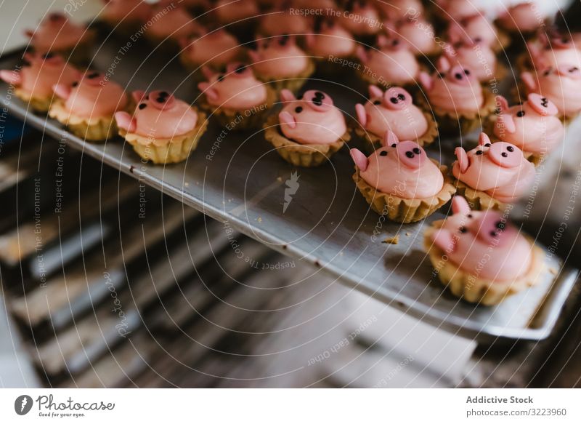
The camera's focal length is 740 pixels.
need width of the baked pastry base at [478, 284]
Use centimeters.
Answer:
I'd estimate 6 cm.
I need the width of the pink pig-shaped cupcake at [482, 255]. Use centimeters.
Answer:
I'd put it at 7 cm.
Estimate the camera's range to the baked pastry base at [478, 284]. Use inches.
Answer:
Roughly 16 in from the viewpoint.
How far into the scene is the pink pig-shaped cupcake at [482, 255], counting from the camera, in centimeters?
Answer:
The pink pig-shaped cupcake at [482, 255] sits about 40 cm away.
